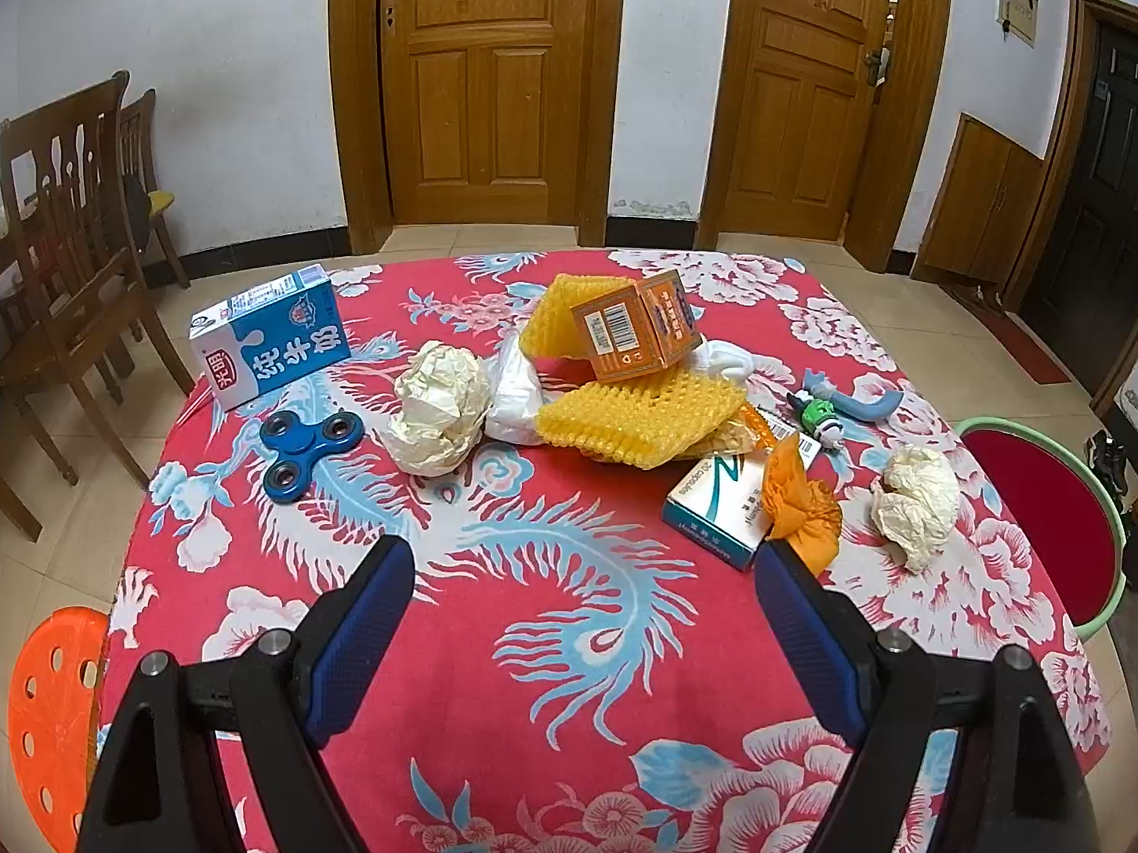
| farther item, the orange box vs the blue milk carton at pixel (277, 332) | the blue milk carton |
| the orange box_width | 4 centimetres |
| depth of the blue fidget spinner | 24 centimetres |
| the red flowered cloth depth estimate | 16 centimetres |
